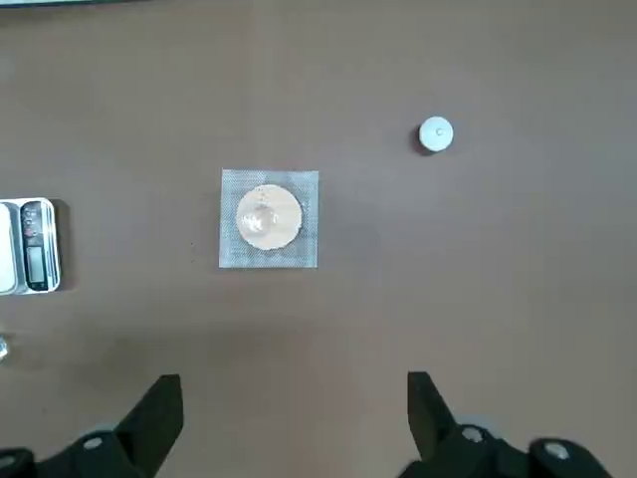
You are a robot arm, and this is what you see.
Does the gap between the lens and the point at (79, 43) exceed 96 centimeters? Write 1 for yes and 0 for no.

0

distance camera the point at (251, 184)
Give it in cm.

Around 49.7 centimeters

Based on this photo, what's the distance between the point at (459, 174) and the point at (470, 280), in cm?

Around 17.3 centimeters

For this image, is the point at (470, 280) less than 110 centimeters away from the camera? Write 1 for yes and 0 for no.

1

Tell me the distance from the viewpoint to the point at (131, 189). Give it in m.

Around 0.616 meters

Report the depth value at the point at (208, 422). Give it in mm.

Around 629 millimeters

